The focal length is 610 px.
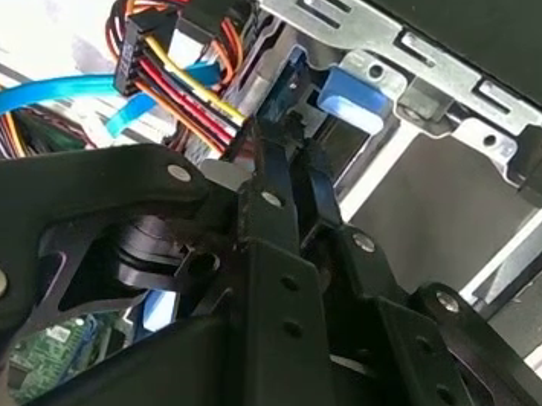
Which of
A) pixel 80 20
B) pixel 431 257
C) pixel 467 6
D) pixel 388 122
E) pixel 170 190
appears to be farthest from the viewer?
pixel 80 20

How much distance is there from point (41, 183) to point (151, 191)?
1.9 cm

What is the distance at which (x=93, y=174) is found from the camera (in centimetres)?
9.7

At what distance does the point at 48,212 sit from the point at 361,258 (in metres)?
0.06

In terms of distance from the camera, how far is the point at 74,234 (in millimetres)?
89

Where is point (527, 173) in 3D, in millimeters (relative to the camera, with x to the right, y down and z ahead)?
(64, -8, 156)

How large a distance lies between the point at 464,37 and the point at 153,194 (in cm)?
7.6

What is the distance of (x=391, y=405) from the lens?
3.43 inches

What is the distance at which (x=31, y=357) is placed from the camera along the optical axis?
39.5cm

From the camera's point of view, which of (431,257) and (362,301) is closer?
(362,301)

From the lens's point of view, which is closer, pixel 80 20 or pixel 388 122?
pixel 388 122

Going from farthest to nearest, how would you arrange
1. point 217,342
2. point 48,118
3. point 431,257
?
point 48,118
point 431,257
point 217,342

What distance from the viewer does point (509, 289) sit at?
17.0 cm

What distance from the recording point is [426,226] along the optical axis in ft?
0.82

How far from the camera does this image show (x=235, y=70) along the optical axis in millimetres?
211

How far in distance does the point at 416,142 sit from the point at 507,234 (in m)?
0.13

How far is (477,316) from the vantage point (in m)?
0.12

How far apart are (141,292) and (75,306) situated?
0.01 metres

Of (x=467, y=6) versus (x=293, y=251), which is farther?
(x=467, y=6)

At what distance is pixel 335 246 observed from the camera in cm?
12.6

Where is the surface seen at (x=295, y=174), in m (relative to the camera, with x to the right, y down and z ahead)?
(0.006, -0.007, 0.152)

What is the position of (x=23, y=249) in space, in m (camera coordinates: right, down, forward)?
(-0.032, 0.006, 0.076)

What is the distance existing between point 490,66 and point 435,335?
0.214 feet
